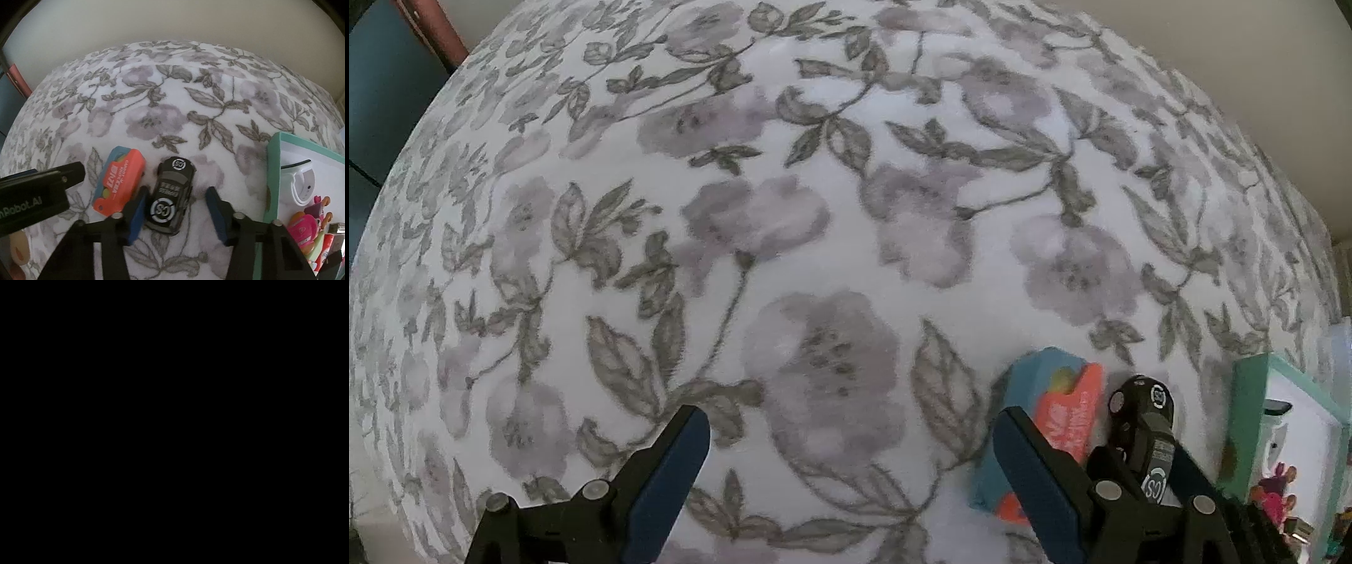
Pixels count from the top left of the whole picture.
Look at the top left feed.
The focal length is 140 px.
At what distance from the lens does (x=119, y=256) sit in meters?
0.04

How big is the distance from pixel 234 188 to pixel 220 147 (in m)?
0.05

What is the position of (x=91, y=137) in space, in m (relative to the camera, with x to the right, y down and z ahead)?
(-0.112, -0.006, 0.165)

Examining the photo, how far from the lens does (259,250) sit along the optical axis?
73 millimetres

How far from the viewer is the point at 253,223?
0.06m

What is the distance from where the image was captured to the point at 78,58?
0.40 m

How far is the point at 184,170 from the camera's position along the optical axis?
11.0 centimetres

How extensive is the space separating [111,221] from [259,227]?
0.09 meters

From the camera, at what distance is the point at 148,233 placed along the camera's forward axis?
0.10 metres

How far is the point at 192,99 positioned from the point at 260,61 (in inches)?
9.10

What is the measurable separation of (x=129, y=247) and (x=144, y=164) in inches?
3.38

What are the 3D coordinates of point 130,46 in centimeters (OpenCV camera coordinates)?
(-12.4, -27.6, 32.0)

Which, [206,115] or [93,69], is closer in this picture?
[206,115]

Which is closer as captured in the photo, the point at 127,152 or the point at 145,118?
the point at 127,152

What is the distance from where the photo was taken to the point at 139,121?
16.7cm

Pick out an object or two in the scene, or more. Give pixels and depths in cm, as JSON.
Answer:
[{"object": "black car", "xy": [172, 192], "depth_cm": 9.8}, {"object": "orange case", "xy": [120, 181], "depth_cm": 11.0}, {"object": "floral cloth", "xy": [174, 103], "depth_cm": 17.6}, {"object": "teal box", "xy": [274, 175], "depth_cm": 9.9}]

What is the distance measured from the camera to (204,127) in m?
0.15

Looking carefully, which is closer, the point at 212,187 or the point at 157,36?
the point at 212,187
